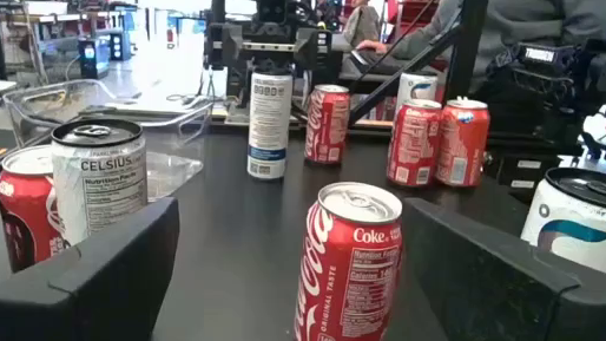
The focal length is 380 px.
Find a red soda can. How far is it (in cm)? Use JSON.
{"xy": [414, 146], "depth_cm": 53.8}
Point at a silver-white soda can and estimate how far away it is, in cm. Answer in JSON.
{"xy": [99, 144], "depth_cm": 22.5}
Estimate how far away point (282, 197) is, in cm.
51.3
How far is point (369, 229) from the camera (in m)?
0.211
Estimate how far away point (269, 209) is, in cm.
48.4
